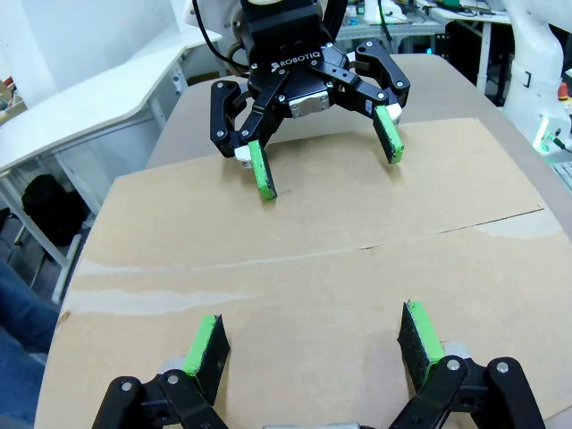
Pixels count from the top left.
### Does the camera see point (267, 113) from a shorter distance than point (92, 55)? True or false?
true

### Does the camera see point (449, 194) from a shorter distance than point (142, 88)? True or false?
true

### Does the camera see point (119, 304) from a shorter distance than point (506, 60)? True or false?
true

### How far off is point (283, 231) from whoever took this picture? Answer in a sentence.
It's about 8.0 in away.

